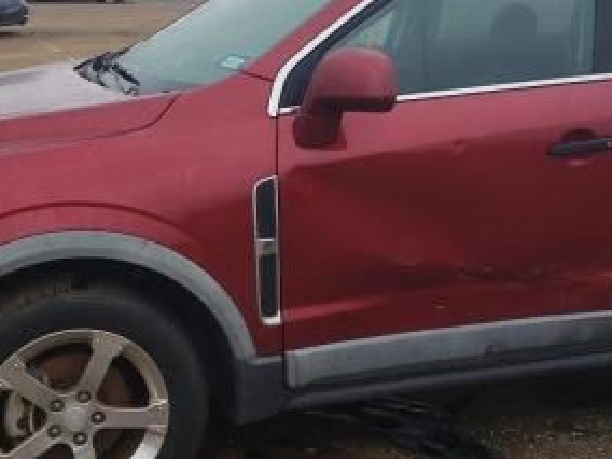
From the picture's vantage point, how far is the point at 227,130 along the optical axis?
123 inches

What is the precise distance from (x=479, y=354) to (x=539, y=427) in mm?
685

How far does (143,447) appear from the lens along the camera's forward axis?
10.5 ft

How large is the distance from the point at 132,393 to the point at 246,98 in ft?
2.93

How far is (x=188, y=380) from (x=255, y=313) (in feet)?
0.85

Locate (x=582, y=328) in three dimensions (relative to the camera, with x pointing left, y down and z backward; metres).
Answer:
(-0.89, 0.32, -3.54)

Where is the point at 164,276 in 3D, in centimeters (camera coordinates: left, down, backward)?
(38, 13, -307)

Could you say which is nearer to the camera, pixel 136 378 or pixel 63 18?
pixel 136 378

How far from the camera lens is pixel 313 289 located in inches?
126

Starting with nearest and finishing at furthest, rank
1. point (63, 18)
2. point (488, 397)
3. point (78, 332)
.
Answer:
point (78, 332) < point (488, 397) < point (63, 18)

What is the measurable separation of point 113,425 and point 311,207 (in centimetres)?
81

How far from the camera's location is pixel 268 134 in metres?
3.13

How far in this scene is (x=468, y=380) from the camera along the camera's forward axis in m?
3.46

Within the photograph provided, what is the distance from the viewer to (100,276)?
312 cm

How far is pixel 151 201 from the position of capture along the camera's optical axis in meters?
3.03

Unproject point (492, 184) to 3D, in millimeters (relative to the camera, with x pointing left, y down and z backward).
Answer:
(-556, -135, -3287)

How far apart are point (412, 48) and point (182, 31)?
1086 millimetres

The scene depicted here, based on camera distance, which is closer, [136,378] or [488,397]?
[136,378]

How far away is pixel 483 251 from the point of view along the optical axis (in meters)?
3.34

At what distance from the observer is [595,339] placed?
3.57 meters

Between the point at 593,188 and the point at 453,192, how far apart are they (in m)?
0.48

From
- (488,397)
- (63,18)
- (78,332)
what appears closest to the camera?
(78,332)
